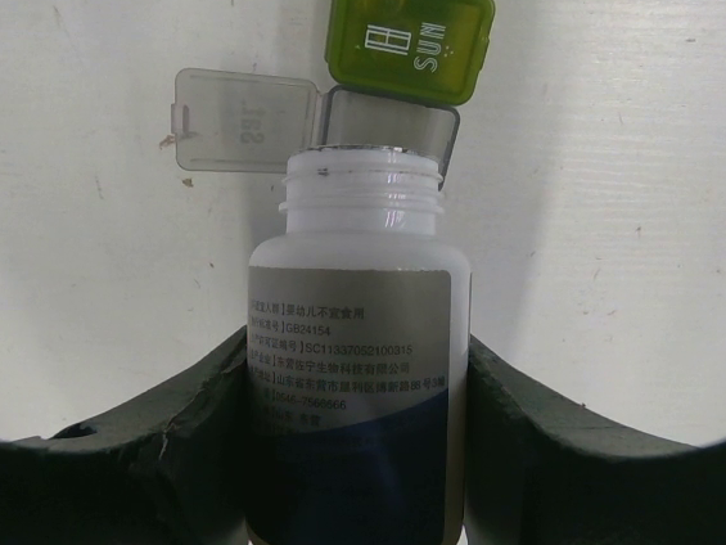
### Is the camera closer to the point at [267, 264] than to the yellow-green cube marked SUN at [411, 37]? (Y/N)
Y

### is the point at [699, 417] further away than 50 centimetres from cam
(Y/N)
N

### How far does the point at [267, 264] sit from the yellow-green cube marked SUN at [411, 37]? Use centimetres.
Approximately 7.2 centimetres

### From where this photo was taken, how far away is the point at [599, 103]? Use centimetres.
Approximately 15.6 centimetres

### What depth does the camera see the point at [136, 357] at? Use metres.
Approximately 0.235 metres

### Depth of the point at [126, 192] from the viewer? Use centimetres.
Approximately 19.0 centimetres

